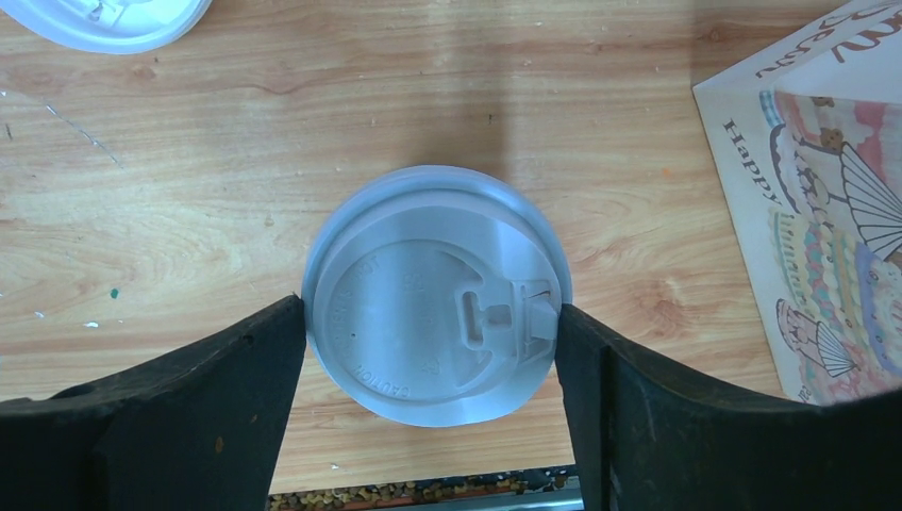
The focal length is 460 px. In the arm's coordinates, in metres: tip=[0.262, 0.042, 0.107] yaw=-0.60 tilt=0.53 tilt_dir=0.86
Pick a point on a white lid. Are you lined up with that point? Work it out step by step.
White lid: pixel (436, 292)
Where the gripper would land: (428, 308)
Error right in the picture ≈ 0.003 m
Error up in the picture ≈ 0.012 m
Picture right, in the arm's axes = (cos(yaw), sin(yaw)) = (cos(-0.60), sin(-0.60)) = (0.825, -0.565)
Picture up, in the arm's axes = (-sin(yaw), cos(yaw)) = (0.565, 0.825)
Move = error right × picture right + error up × picture up = 0.003 × (0.825, -0.565) + 0.012 × (0.565, 0.825) = (0.009, 0.008) m
Goal = tip + move = (0.262, 0.042) + (0.009, 0.008) = (0.271, 0.050) m
Distance to move = √(0.009² + 0.008²) = 0.012 m
Lined up (within 0.02 m)? 0.012 < 0.02, so yes
